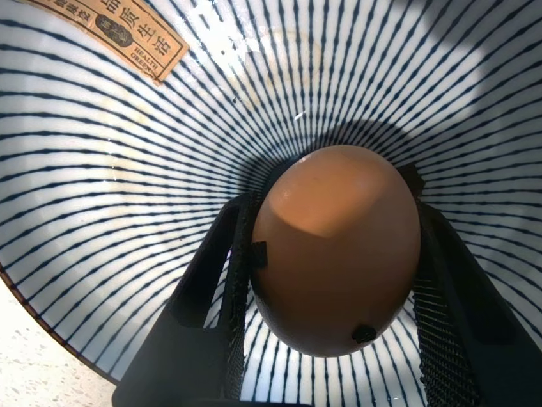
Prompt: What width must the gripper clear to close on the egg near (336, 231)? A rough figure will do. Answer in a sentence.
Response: The egg near (336, 231) is roughly 4 cm across.

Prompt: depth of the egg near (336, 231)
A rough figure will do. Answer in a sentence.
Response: In camera coordinates, the egg near (336, 231) has a depth of 9 cm.

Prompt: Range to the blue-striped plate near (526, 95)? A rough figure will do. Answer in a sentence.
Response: The picture puts the blue-striped plate near (526, 95) at a depth of 11 cm.

